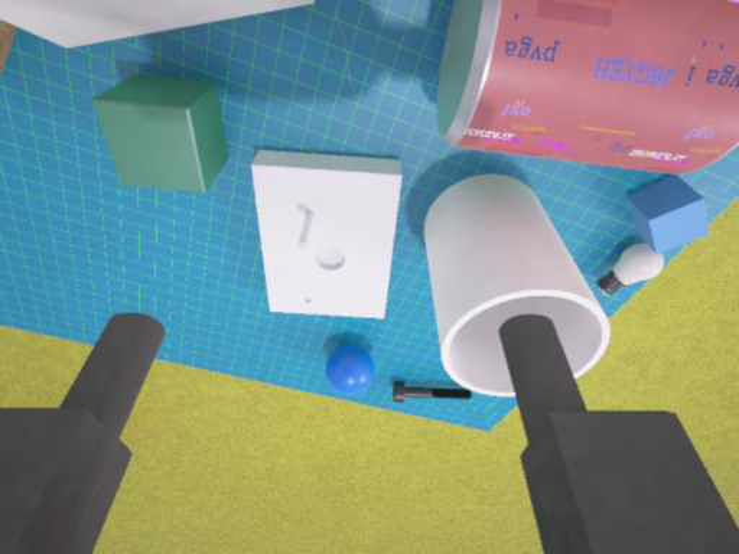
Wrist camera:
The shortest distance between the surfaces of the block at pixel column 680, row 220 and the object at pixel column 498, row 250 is 5.0 cm.
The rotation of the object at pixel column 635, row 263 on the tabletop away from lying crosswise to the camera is 56 degrees.
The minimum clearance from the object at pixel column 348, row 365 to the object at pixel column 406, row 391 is 3.4 cm.
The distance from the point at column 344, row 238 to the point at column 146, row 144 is 11.3 cm.
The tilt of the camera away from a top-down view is 40 degrees.
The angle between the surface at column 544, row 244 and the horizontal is 90 degrees.
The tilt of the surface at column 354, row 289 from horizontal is 0 degrees.
